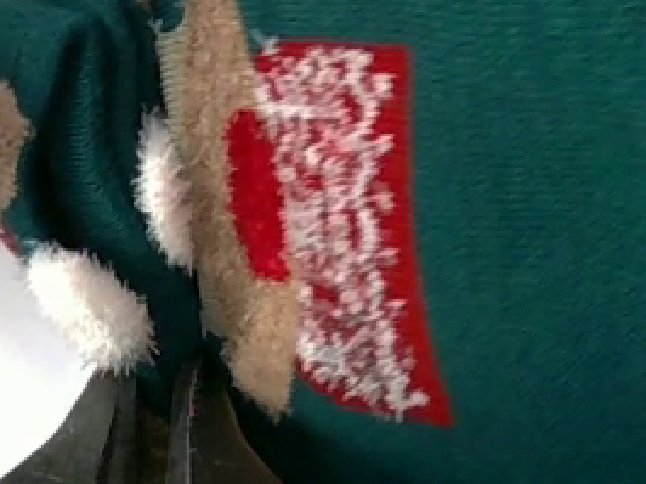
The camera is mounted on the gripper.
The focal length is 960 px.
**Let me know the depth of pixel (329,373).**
11.0 cm

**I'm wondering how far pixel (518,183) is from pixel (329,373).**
3.4 cm

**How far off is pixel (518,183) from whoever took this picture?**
8.8 cm

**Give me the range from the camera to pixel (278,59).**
10.4 cm

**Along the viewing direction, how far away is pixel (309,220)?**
10.6 cm

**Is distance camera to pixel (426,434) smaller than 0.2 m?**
Yes

